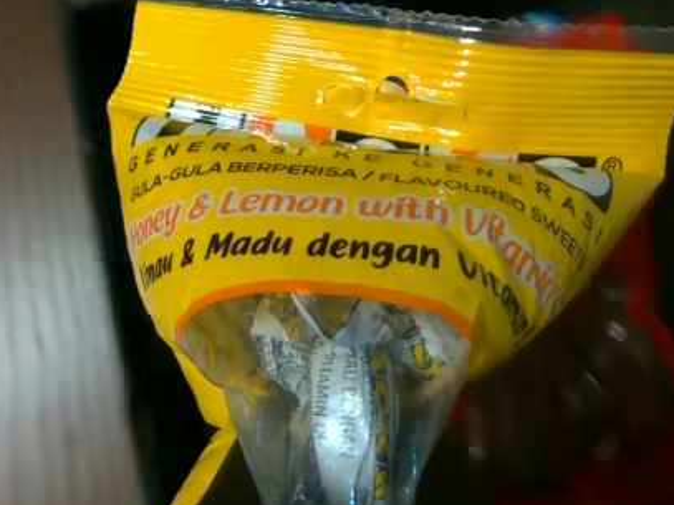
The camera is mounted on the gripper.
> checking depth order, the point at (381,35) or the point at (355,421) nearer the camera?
The point at (355,421) sits closer.
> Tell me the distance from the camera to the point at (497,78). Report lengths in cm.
It's 9.0cm away.
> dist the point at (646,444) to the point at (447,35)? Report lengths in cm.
They're about 14.2cm apart.
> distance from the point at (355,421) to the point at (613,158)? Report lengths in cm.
approx 6.6cm
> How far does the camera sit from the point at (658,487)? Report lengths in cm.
16.3cm, roughly.
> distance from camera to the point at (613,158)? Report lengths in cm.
The camera is 9.4cm from the point at (613,158).
